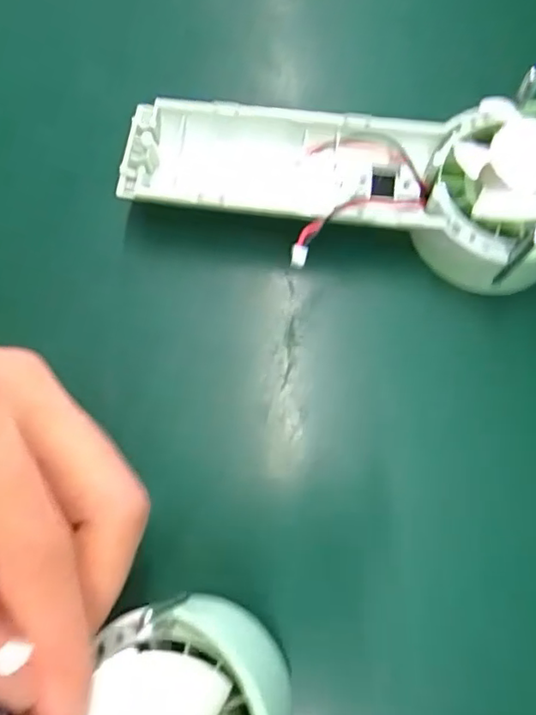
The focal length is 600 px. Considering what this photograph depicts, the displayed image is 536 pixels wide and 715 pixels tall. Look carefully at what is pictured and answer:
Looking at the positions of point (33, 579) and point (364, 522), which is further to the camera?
point (364, 522)

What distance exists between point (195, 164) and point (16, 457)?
0.147m

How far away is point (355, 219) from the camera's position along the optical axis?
0.695 feet

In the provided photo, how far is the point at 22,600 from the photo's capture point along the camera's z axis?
0.141 meters

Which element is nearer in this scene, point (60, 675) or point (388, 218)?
point (60, 675)

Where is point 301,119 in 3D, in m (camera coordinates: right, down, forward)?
(0.013, -0.090, 0.221)

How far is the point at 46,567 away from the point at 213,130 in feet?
0.547

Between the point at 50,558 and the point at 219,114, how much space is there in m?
0.164

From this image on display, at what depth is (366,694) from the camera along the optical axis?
1.152 ft

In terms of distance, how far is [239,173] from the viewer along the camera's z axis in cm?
24.6

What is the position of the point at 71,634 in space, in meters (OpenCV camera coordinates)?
(-0.045, 0.063, 0.145)

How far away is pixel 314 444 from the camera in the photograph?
1.174 ft

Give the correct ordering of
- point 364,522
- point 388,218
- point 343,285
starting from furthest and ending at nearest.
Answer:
point 364,522 → point 343,285 → point 388,218

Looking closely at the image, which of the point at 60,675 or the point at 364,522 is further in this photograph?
the point at 364,522

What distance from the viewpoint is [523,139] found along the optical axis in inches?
7.78

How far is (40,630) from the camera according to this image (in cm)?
14.1

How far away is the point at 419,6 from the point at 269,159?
0.277 m

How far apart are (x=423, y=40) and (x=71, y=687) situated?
0.483 m

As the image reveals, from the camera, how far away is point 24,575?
0.141 meters

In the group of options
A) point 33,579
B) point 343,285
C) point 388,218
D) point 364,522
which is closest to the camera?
point 33,579

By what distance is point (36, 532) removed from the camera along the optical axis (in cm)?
14.3

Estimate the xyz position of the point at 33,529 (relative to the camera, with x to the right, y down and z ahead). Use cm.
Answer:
(-5.4, 3.9, 14.3)

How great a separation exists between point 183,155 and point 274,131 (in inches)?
1.65
